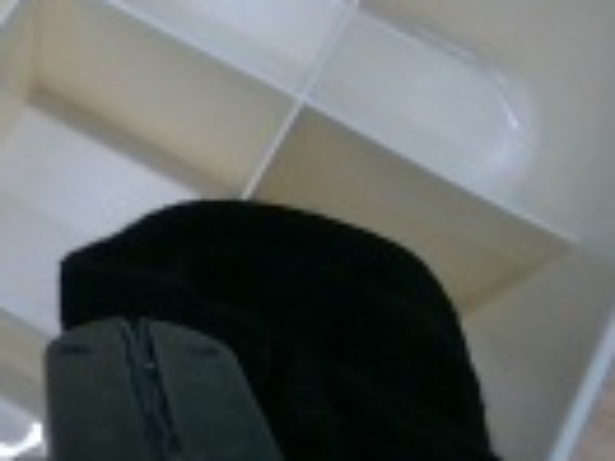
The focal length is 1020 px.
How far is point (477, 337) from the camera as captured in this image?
0.23 metres

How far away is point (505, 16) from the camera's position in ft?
0.84

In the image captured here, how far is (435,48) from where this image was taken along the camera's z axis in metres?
0.27

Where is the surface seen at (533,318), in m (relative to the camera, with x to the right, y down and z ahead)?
(0.041, 0.017, 0.208)

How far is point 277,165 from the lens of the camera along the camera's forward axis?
21.9cm

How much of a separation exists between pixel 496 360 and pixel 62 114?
0.11 metres

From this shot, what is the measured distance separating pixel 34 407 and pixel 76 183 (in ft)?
0.18

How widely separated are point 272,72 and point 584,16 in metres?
0.07

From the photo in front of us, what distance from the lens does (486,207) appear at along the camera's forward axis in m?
0.20

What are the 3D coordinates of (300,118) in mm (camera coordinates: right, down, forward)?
(-2, -21, 203)

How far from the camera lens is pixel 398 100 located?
262 millimetres

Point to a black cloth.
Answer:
[328,360]

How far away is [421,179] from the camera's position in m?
0.20

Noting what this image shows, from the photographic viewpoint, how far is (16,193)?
0.752ft
